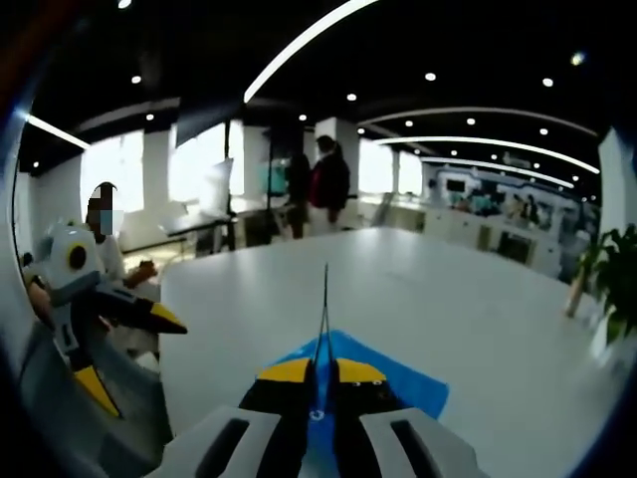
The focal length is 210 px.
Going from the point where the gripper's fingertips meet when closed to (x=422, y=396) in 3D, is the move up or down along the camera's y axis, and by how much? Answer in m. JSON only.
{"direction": "down", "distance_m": 0.094}

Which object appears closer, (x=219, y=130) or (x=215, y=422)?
(x=215, y=422)

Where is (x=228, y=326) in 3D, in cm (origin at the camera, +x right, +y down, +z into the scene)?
(-16.5, 12.5, 33.6)

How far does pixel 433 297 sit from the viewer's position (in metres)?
0.438

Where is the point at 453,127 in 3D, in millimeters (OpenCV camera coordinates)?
(2798, -2703, 3207)

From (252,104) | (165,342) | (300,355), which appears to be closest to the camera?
(300,355)

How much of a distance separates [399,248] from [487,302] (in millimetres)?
450

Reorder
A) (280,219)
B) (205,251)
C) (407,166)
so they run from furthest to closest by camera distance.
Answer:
1. (407,166)
2. (280,219)
3. (205,251)

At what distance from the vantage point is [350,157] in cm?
383.9

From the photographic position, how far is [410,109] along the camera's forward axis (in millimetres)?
2860

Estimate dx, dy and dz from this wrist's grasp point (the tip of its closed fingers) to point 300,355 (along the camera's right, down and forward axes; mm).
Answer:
(-28, 53, 100)

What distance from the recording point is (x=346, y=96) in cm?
279.4

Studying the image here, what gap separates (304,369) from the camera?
90 mm

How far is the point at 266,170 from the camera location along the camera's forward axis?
188.1 cm

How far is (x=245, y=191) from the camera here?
3792mm

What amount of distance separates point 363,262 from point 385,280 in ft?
0.447

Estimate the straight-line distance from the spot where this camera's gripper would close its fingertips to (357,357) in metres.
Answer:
0.135

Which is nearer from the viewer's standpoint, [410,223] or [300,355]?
[300,355]

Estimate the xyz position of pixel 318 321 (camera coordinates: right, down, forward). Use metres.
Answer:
(-0.004, 0.117, 0.366)

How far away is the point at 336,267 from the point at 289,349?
34.6cm

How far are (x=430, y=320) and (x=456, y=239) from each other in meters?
2.330

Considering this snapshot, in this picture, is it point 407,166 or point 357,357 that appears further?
point 407,166

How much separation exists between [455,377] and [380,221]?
179.4cm

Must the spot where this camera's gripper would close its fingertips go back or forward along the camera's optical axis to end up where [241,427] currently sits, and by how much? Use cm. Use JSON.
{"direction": "back", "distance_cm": 8.1}

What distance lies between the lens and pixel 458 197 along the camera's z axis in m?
4.292

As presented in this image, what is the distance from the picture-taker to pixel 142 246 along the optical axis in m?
2.957

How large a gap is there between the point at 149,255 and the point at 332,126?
4048 mm
